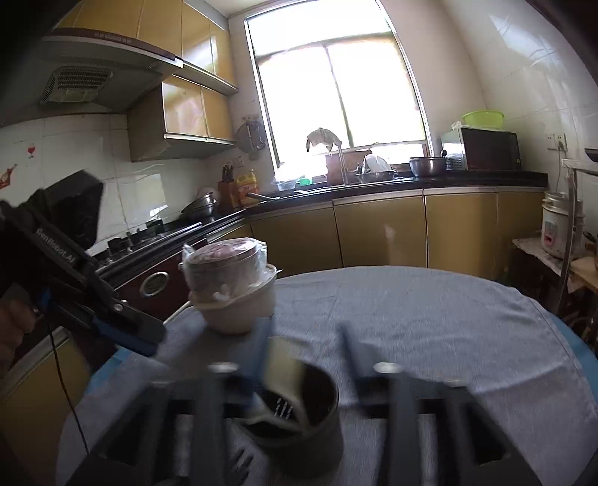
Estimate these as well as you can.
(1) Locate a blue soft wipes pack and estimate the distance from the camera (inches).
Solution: I don't see a blue soft wipes pack.
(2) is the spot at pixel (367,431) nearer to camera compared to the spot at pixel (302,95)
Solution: yes
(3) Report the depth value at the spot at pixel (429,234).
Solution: It's about 36.6 inches away.
